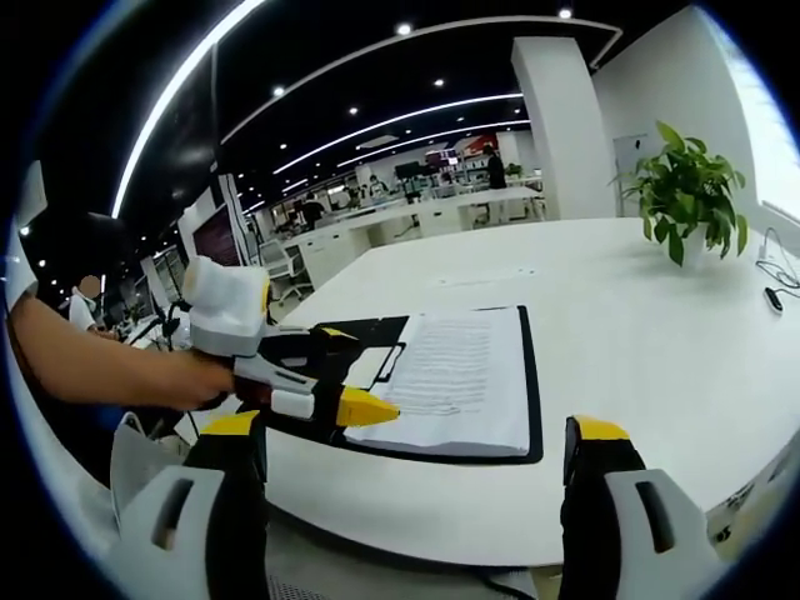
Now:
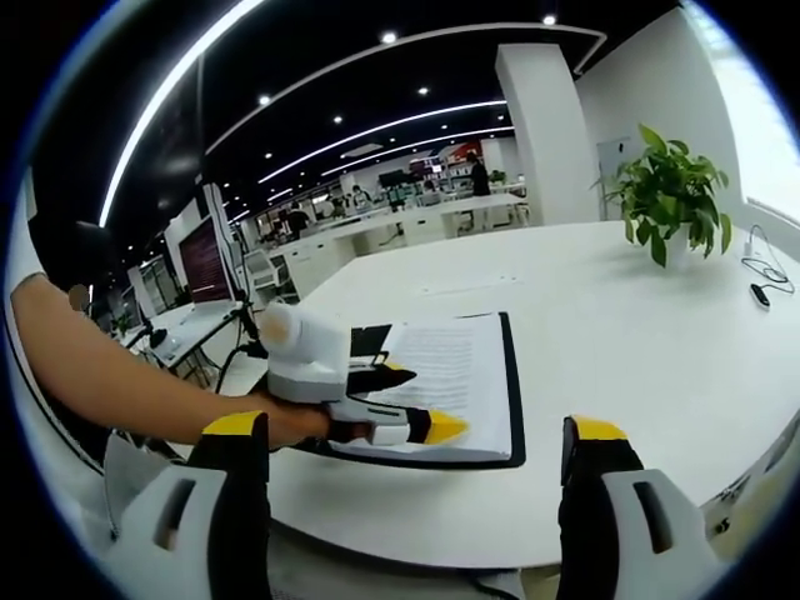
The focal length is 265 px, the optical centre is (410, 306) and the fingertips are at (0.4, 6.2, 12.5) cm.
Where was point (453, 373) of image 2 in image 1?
[470, 365]
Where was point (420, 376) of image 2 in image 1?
[438, 369]
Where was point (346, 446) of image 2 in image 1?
[360, 439]
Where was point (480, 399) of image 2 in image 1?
[498, 393]
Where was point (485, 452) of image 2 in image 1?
[502, 447]
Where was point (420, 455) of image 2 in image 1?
[435, 449]
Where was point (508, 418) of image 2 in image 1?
[526, 412]
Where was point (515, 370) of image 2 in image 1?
[534, 364]
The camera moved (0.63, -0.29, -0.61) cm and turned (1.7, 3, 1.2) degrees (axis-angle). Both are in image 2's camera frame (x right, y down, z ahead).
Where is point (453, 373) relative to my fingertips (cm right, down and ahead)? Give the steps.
Same point in image 1: (470, 365)
Lens distortion: small
Without the rotation = (470, 365) rotated by (-1.7, -3, -1.2) degrees = (457, 372)
Disparity in x = 457 - 453 = 4 px, too small to triangulate
Depth by eye ≈ 36.0 cm
Right of the camera ≈ 6.0 cm
Down from the camera ≈ 9.4 cm
From the fingertips = (right, down, depth) - fingertips = (6.0, 9.4, 36.0) - (0.4, 6.2, 12.5) = (5.6, 3.2, 23.5) cm
Is that point where the fingertips would close? no
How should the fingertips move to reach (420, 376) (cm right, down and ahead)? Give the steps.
Same point in image 1: (438, 369)
Lens distortion: small
Without the rotation = (438, 369) rotated by (-1.7, -3, -1.2) degrees = (426, 377)
Disparity in x = 426 - 420 = 6 px, too small to triangulate
Depth by eye ≈ 37.1 cm
Right of the camera ≈ 1.5 cm
Down from the camera ≈ 10.2 cm
From the fingertips = (right, down, depth) - fingertips = (1.5, 10.2, 37.1) - (0.4, 6.2, 12.5) = (1.1, 4.0, 24.6) cm
Is that point where the fingertips would close? no
